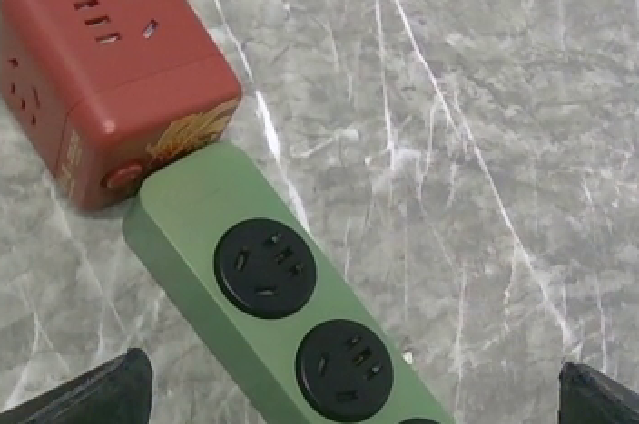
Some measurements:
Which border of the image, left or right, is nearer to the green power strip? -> left
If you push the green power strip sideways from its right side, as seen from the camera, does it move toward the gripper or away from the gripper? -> away from the gripper
